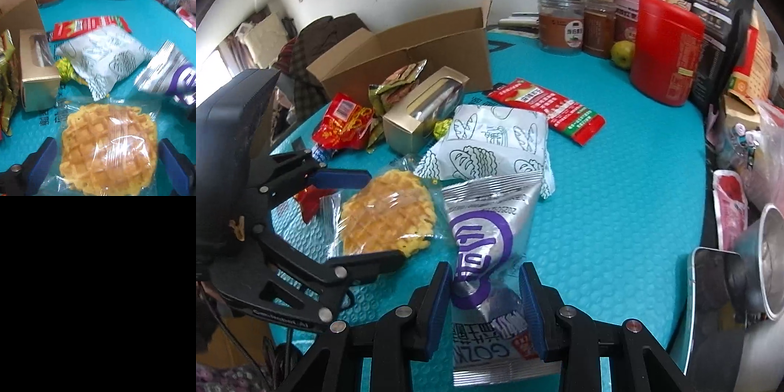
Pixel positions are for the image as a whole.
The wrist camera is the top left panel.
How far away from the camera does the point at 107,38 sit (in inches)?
5.78

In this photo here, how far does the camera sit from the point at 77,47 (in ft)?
0.456

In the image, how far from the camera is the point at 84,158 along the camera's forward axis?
0.096 metres

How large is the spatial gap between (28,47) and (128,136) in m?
0.134

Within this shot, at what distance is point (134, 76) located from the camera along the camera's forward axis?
0.163m

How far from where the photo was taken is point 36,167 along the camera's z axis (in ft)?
0.237

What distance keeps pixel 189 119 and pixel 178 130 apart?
21 mm

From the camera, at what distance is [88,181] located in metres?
0.090

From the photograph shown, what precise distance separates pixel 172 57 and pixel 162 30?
0.143m

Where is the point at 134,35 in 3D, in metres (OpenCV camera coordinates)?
(0.057, -0.101, 0.205)

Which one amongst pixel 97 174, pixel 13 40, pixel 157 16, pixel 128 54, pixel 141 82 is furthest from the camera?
pixel 157 16

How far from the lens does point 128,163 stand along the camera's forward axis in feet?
0.298

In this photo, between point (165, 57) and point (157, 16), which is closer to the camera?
point (165, 57)

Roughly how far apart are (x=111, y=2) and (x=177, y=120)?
1.012ft

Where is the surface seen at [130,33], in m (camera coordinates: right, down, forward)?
(0.052, -0.107, 0.209)

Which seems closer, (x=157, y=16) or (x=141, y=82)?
(x=141, y=82)

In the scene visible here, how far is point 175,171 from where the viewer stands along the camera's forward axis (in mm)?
70
